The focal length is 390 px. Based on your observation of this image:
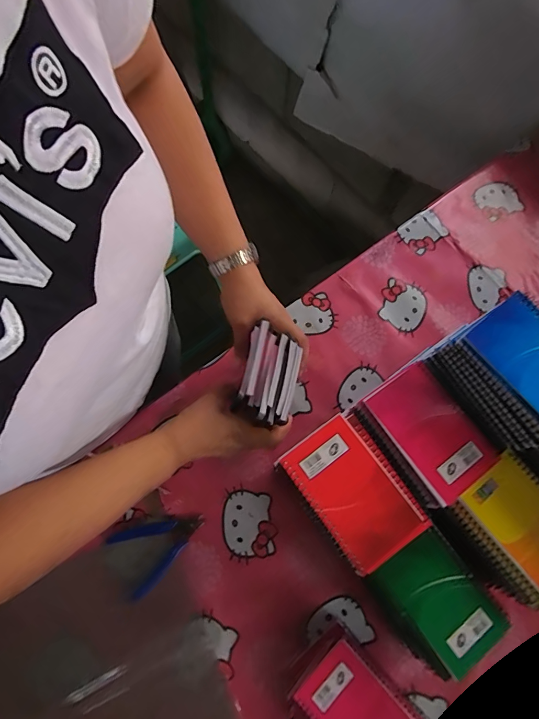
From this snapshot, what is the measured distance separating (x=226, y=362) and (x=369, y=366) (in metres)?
0.216

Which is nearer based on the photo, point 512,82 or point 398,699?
point 398,699

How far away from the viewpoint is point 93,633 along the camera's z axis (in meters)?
0.525

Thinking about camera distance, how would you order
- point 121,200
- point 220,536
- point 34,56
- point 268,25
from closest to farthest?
point 34,56
point 121,200
point 220,536
point 268,25

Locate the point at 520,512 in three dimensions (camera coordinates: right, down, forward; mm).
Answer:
(263, 159, 406)

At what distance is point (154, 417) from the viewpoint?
54.3 centimetres

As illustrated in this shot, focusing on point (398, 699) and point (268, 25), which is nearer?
point (398, 699)

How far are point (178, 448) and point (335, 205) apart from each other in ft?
3.450

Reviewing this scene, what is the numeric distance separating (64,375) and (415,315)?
0.520 meters

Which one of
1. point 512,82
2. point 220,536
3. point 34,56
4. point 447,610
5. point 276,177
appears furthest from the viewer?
point 276,177

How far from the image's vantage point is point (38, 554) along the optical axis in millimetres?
313

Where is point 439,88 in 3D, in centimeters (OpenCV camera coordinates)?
(34.5, -55.1, 79.0)

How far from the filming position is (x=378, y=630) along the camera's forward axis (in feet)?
1.595

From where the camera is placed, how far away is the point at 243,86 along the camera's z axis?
120.8cm

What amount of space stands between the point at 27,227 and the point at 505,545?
1.578 feet

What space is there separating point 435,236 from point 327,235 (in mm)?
803

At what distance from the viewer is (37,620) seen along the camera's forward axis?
1.621 ft

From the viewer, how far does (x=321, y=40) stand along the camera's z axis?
0.876 meters

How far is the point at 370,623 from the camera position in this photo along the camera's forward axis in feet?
1.602

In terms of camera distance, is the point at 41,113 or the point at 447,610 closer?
the point at 41,113

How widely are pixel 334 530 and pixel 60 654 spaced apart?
0.393 meters

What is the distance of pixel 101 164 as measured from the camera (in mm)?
211

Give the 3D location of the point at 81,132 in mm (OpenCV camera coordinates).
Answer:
(-96, -116, 199)
